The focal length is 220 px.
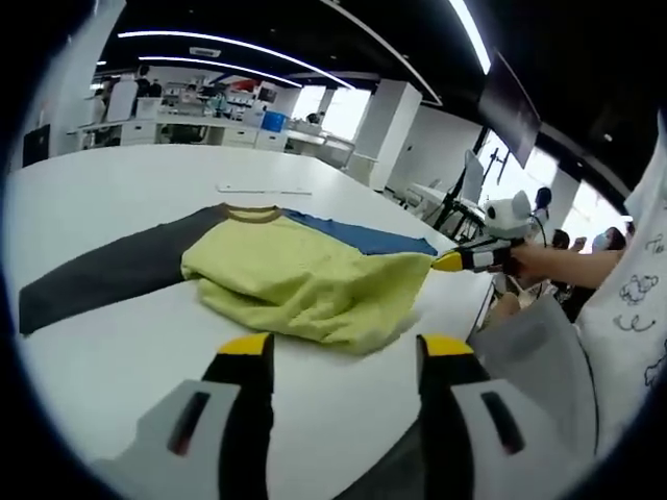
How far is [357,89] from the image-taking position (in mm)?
5062

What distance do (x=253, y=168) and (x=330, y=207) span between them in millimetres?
347

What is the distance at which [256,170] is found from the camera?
69.9 centimetres

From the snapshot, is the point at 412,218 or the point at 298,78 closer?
the point at 412,218

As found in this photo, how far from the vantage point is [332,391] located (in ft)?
0.600

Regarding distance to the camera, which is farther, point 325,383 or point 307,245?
point 307,245

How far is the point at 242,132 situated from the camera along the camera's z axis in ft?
6.484

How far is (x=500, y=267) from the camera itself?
0.303 meters

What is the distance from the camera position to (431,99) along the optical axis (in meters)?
4.042

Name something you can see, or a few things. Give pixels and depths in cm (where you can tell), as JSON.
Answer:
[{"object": "faint line marking", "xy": [263, 190], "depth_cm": 55.9}, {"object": "white worktop", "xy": [125, 177]}]

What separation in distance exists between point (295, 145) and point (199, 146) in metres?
2.485

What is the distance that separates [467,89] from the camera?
2.861 meters

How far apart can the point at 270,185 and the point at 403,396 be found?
608 millimetres

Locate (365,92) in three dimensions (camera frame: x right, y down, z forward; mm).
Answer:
(593, -4099, 4888)

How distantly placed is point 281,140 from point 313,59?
3658 mm

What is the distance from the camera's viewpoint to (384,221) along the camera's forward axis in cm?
68.7

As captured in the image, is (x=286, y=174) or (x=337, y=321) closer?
(x=337, y=321)

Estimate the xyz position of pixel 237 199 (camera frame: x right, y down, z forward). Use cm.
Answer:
(-24.6, -10.4, 46.1)
